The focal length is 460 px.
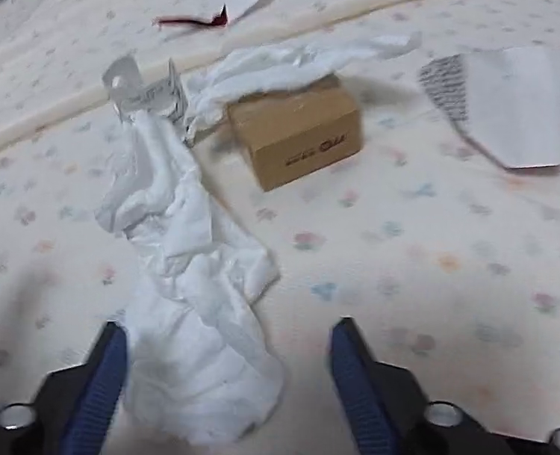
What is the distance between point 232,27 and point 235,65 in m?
0.082

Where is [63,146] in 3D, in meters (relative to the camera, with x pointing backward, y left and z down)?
(-0.221, 0.114, -0.043)

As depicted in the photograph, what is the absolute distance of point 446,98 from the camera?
0.626 ft

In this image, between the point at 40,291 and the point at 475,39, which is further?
the point at 475,39

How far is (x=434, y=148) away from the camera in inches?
7.29

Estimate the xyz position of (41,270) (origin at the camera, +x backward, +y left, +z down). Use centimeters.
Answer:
(-17.2, 9.8, 1.9)

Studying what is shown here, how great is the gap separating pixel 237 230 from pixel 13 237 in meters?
0.111

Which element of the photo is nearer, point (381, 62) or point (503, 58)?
point (503, 58)

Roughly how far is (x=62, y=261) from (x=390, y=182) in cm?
13.7

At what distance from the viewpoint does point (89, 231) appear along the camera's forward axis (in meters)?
0.182

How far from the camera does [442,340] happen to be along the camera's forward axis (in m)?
0.135

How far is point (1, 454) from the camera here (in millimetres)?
59

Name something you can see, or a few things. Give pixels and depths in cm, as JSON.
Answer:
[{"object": "blister pack", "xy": [145, 90], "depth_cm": 18.4}]

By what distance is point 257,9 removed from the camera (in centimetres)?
26.6

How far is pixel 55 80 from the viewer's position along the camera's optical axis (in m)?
0.265

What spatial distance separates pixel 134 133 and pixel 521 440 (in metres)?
0.160

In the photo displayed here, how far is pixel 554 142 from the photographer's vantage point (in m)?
0.157

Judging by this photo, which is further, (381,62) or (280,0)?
(280,0)
